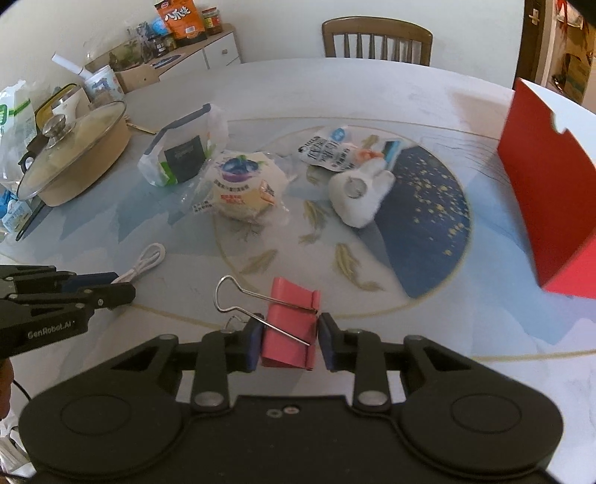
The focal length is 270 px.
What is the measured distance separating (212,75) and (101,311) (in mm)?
588

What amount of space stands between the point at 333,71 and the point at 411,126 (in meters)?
0.249

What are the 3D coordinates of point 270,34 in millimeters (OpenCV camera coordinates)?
(-98, -990, 962)

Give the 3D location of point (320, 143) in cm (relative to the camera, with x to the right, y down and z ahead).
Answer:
(3.1, -11.9, 28.2)

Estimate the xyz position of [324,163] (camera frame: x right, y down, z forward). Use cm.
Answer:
(3.3, -9.3, 27.3)

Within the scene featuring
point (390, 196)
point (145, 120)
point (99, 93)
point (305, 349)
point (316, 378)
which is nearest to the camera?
point (305, 349)

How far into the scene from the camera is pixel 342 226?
23.2 cm

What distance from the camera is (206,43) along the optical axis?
2.664ft

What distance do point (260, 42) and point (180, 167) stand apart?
3.711 ft

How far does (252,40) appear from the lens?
0.994m

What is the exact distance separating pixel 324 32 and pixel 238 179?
110.1 centimetres

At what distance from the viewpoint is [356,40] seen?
0.900 m

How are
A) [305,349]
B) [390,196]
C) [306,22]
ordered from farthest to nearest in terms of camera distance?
[306,22] → [390,196] → [305,349]

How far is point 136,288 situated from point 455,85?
60.4cm

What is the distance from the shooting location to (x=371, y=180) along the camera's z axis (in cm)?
21.4

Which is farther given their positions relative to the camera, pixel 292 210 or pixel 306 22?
pixel 306 22

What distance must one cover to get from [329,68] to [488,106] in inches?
12.42

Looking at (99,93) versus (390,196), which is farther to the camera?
(99,93)

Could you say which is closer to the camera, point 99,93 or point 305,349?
point 305,349

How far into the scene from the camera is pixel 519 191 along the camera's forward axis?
0.716 ft

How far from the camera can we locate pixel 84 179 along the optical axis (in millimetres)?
325

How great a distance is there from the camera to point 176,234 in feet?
0.840

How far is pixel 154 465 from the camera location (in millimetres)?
34
